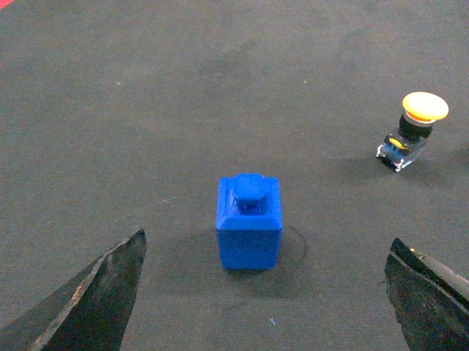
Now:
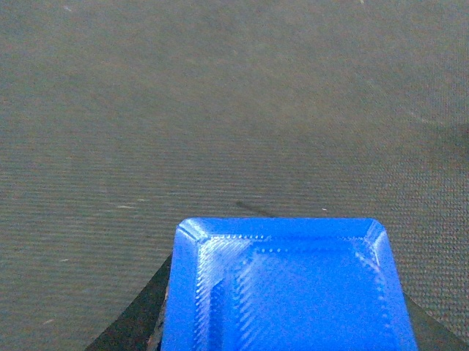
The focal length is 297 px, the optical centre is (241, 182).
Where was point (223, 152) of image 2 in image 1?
[218, 173]
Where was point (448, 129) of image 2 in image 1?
[341, 161]
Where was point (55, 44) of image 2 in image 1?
[113, 108]
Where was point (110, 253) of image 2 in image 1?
[160, 222]
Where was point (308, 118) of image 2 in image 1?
[266, 155]
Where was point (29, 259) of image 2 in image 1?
[118, 226]
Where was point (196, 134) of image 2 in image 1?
[202, 163]
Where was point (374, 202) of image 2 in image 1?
[296, 198]
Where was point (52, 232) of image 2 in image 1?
[128, 213]
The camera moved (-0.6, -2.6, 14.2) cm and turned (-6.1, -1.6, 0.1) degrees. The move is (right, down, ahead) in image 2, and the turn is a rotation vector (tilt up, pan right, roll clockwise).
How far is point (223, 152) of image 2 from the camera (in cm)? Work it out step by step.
Same point in image 1: (218, 173)
Lens distortion: small
With the camera's turn undone = (218, 173) rotated by (6.1, 1.6, -0.1) degrees = (226, 141)
Disparity in y = 141 - 152 = -11 px
Pixels from centre = 141 - 182 = -41 px
Depth = (focal length · move down - pixels from centre · move ahead) / disparity = (297 · (-2.6) - (-41) · 14.2) / (-11) = (-772.2 - (-582.2)) / (-11) = -190 / (-11) = 17.3 cm
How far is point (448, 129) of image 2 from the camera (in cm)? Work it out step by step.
Same point in image 1: (341, 161)
Lens distortion: small
With the camera's turn undone = (341, 161) rotated by (6.1, 1.6, -0.1) degrees = (352, 128)
Disparity in x = 352 - 448 = -96 px
Pixels from centre = 352 - 241 = 111 px
Depth = (focal length · move right - pixels from centre · move ahead) / disparity = (297 · (-0.6) - 111 · 14.2) / (-96) = (-178.2 - 1576.2) / (-96) = -1754.4 / (-96) = 18.3 cm
